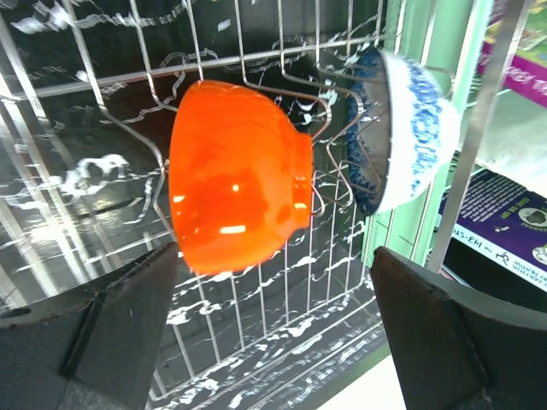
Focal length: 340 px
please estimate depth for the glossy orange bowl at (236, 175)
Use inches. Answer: Looks like 6.1 in.
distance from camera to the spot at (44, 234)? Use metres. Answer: Maybe 0.227 m.
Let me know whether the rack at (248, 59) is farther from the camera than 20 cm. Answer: yes
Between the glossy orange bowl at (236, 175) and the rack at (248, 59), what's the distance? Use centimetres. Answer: I get 12.8 cm.
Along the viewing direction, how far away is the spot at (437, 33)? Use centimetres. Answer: The camera is 25.9 cm from the spot at (437, 33).
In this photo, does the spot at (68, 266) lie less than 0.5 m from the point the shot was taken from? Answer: yes
